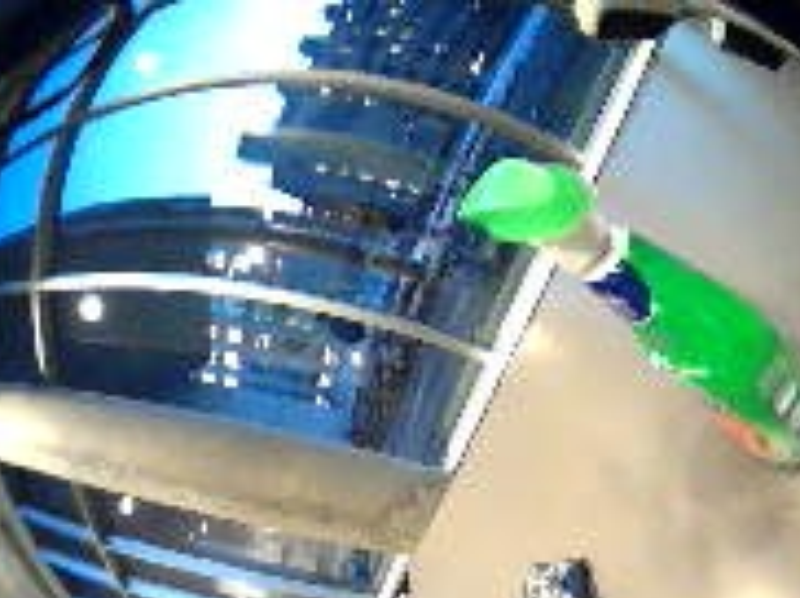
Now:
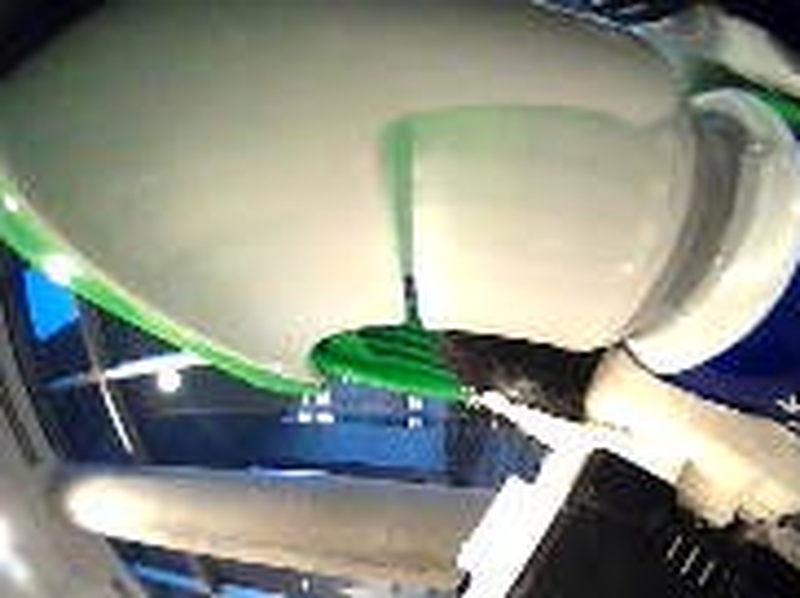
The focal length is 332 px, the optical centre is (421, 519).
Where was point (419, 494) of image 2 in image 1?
[329, 446]
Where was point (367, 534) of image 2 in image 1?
[275, 478]
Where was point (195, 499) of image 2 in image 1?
[105, 426]
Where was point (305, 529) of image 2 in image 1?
[214, 467]
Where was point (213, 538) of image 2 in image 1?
[117, 471]
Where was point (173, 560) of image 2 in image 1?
[64, 505]
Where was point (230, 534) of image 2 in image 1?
[136, 467]
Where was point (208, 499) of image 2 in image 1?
[118, 427]
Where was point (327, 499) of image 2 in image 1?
[239, 437]
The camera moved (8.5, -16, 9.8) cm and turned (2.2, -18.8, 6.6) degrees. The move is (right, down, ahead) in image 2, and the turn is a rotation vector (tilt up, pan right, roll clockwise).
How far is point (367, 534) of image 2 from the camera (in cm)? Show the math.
Same point in image 1: (275, 478)
Lens distortion: too large to triangulate
Estimated depth ≈ 169.1 cm
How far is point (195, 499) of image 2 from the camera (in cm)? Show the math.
Same point in image 1: (105, 426)
Lens distortion: too large to triangulate
Estimated depth ≈ 178.7 cm
